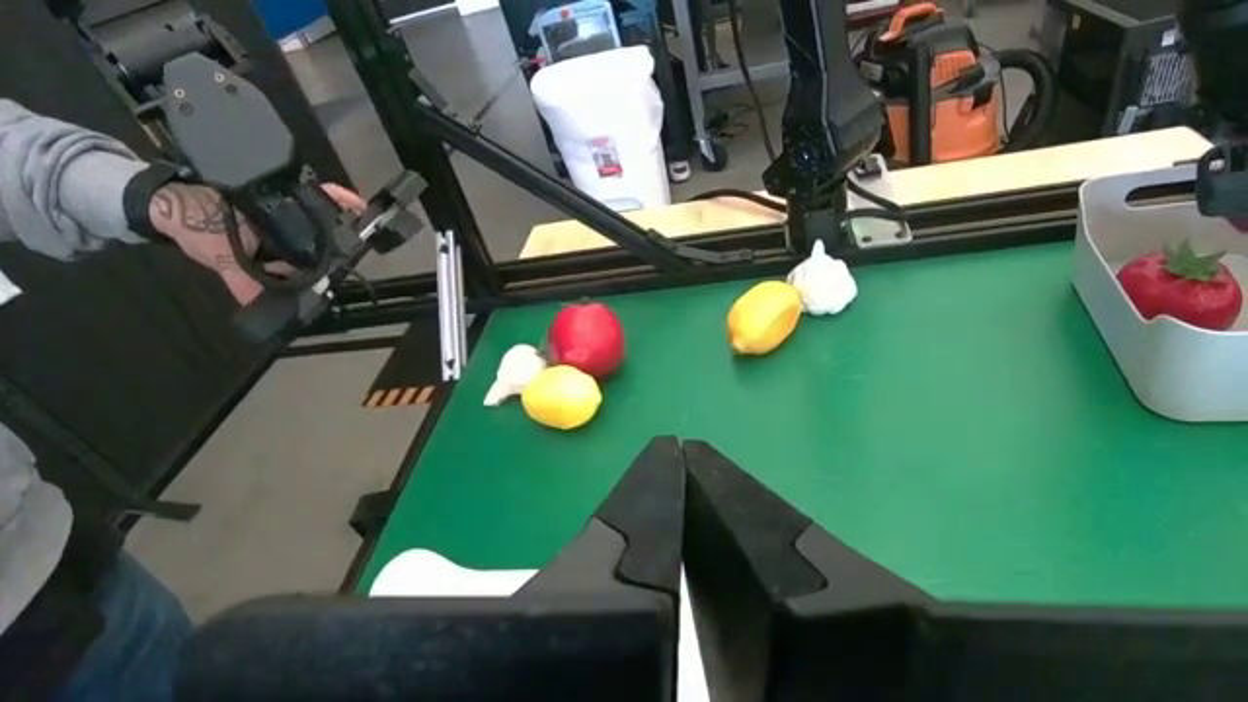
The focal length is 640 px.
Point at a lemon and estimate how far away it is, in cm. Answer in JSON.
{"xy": [765, 312], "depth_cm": 52.5}
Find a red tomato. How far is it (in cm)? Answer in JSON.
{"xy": [1180, 285], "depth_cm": 41.0}
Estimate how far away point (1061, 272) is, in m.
0.538
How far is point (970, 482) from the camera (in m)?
0.409
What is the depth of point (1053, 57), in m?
2.007
